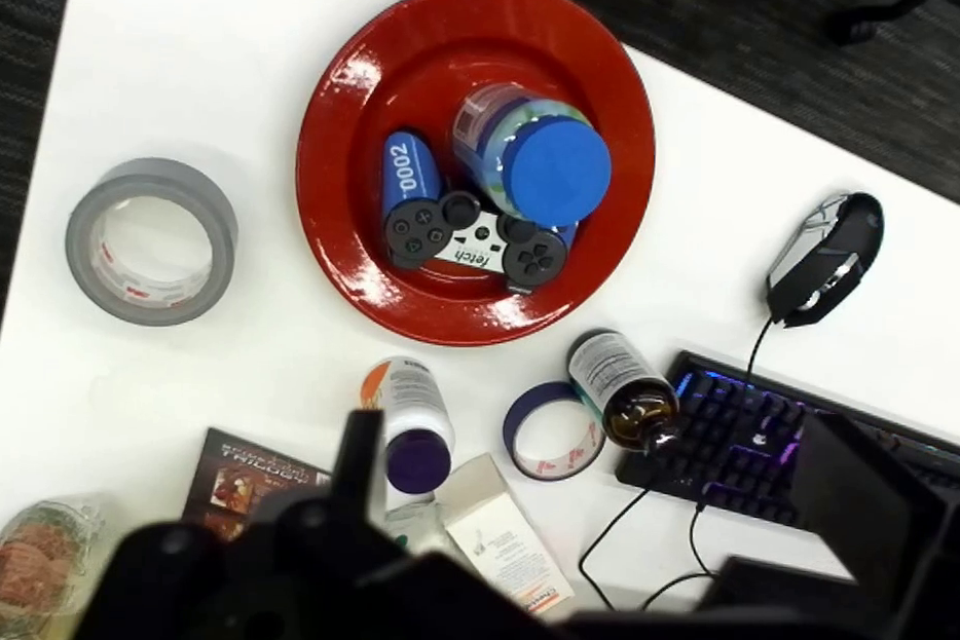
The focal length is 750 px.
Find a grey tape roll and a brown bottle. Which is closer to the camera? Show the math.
Grey tape roll: at (214, 232), depth ≈ 48.4 cm
Brown bottle: at (618, 387), depth ≈ 55.7 cm
Compare the depths: 48.4 < 55.7
Answer: grey tape roll
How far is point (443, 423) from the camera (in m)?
0.54
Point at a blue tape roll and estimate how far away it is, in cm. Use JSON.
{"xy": [531, 403], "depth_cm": 63.9}
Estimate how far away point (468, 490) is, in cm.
64.5
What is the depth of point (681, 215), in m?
0.60
